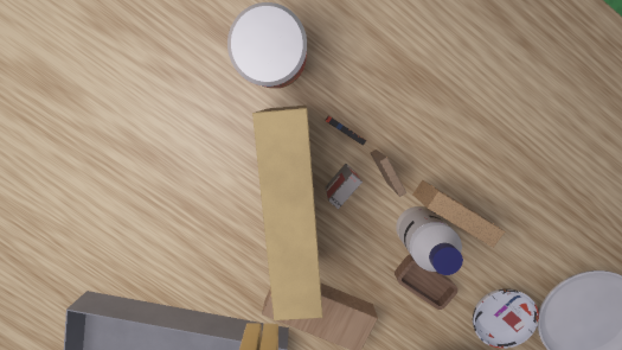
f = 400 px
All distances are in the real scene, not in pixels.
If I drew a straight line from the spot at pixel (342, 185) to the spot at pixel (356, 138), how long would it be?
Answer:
0.075 m.
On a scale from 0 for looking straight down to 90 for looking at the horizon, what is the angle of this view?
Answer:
11 deg.
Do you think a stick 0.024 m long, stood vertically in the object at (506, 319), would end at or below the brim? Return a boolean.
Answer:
False
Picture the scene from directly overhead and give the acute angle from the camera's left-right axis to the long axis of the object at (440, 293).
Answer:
35 deg.
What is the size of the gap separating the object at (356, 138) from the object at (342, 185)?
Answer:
0.029 m.
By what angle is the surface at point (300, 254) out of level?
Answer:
0 deg.
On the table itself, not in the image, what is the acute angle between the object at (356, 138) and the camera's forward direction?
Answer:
52 deg.
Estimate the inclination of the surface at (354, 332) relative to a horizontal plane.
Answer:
0 deg.
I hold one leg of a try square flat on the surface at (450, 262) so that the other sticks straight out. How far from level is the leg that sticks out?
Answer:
90 deg.
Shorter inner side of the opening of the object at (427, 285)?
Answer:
0.029 m.
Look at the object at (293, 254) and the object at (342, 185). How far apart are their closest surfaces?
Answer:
0.016 m.
